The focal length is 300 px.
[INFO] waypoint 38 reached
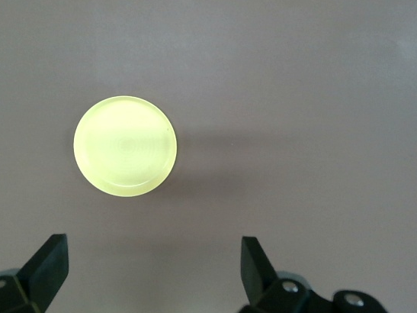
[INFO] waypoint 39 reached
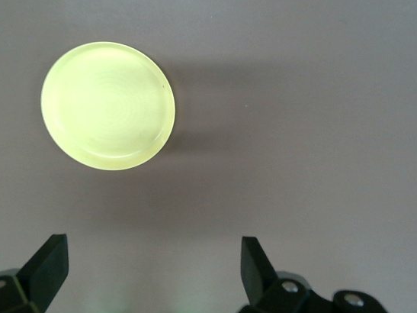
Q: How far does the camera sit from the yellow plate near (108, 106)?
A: It's about 42.5 cm away.
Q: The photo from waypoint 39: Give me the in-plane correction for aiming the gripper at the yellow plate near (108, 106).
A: That's 8.4 cm left and 7.0 cm up.
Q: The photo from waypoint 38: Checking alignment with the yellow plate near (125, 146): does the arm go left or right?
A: Left, as far as I can tell.
